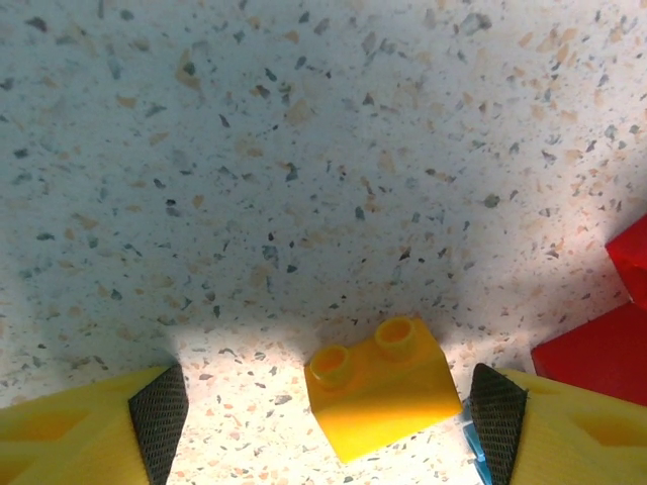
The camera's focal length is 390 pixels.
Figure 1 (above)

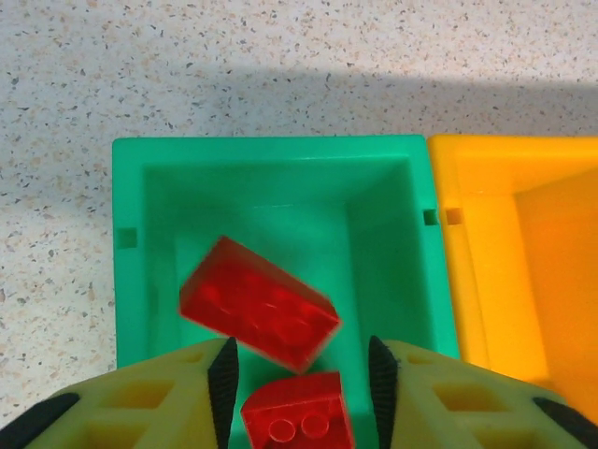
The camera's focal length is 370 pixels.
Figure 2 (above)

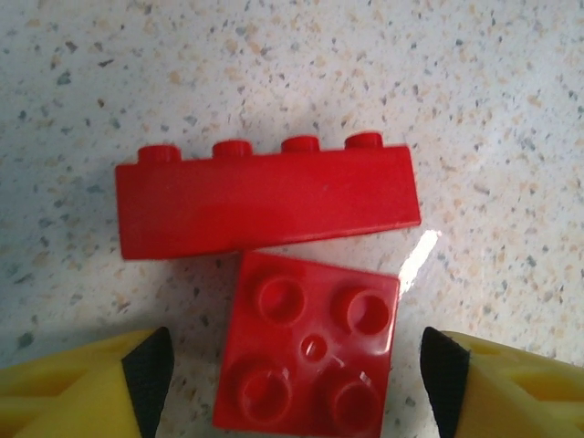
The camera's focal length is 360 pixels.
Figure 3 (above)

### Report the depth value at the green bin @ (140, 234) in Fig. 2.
about 12.2 cm

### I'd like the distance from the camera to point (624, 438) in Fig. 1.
about 6.5 cm

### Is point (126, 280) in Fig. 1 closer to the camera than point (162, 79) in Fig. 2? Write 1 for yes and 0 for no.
1

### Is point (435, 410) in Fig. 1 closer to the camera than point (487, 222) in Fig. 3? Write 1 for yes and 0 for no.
1

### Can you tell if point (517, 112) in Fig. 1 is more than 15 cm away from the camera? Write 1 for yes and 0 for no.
0

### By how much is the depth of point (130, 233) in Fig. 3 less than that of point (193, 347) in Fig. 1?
2.2 cm

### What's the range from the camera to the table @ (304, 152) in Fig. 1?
about 7.7 cm

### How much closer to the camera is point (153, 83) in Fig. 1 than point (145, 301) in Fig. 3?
2.9 cm

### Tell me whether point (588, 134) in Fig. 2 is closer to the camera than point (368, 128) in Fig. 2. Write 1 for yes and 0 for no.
0

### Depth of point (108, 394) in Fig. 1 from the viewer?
about 7.3 cm

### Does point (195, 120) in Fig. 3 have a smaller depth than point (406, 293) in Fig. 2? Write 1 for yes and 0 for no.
1

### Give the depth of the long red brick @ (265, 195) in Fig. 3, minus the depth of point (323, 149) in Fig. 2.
-6.6 cm

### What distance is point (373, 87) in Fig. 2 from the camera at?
about 23.9 cm

